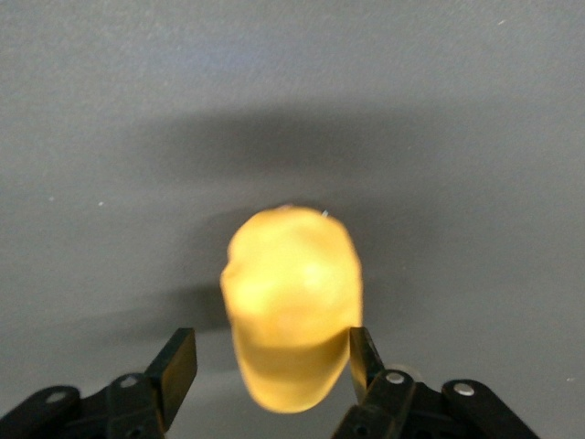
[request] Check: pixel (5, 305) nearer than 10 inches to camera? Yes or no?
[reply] yes
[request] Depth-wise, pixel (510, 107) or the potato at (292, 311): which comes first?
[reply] the potato at (292, 311)
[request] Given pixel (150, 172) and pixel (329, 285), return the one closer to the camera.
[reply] pixel (329, 285)
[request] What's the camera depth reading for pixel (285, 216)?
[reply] 6.1 inches
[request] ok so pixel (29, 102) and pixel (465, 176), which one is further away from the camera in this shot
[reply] pixel (465, 176)
